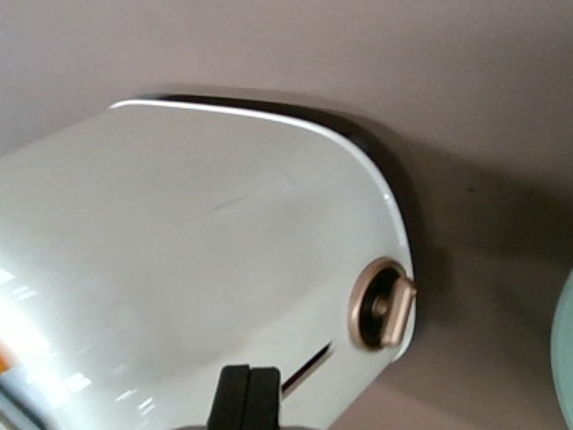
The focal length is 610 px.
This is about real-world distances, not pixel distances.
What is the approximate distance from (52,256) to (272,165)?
89 millimetres

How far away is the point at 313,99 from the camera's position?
0.282 meters

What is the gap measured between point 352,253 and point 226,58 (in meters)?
0.132

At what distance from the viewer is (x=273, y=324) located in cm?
21.1

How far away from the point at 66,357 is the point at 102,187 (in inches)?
3.37

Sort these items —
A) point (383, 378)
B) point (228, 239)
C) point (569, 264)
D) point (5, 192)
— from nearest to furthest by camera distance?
point (228, 239)
point (569, 264)
point (5, 192)
point (383, 378)

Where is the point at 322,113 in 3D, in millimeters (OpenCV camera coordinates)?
(17, -48, 282)

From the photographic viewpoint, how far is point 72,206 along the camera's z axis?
0.234 m

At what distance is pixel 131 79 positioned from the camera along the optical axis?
38.1cm

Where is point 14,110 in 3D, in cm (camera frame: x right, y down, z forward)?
(-23.9, -9.2, 52.9)

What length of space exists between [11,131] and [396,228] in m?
0.432

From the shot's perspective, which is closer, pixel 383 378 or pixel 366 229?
pixel 366 229

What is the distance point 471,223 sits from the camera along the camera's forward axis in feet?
0.833

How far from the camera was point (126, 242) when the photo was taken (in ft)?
0.680

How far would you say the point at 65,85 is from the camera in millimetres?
446

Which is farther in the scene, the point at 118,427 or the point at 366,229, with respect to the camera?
the point at 366,229

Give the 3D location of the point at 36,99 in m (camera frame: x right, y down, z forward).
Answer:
(-0.203, -0.094, 0.488)

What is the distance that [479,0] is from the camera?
20.6 centimetres

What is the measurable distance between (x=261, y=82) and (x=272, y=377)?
0.611 feet

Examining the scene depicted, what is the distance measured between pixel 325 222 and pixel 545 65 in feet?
0.315

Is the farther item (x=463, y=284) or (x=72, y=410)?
(x=463, y=284)

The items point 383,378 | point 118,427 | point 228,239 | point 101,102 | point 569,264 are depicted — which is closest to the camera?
point 118,427

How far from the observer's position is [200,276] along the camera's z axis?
20.1cm
